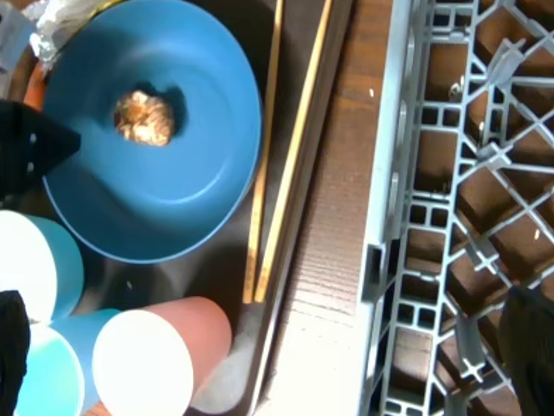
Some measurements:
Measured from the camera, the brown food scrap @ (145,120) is 0.369 metres away.
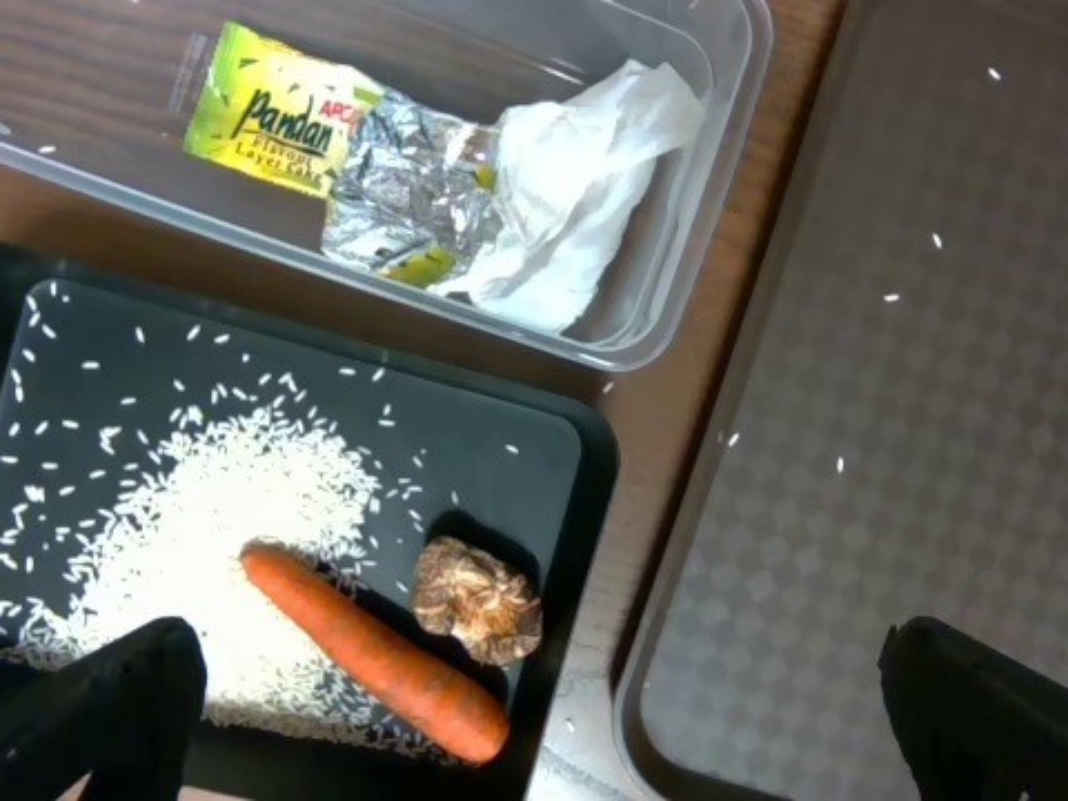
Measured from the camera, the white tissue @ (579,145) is 0.282 metres away.
